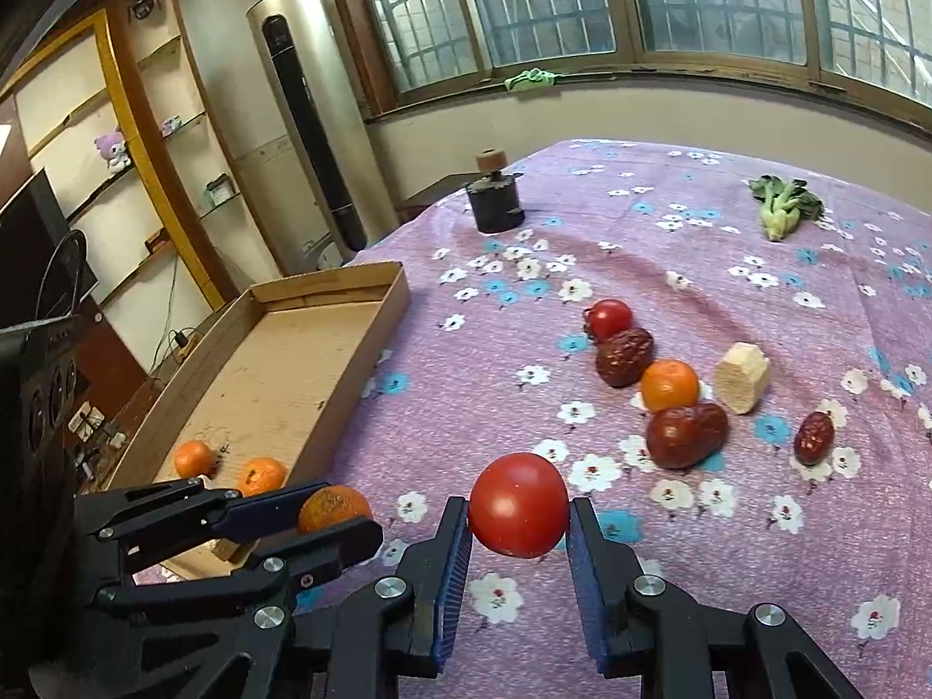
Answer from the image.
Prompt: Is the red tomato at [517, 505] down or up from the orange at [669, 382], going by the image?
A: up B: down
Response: B: down

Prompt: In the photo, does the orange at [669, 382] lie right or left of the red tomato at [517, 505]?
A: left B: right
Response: B: right

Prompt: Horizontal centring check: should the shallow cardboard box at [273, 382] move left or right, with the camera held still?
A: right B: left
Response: A: right

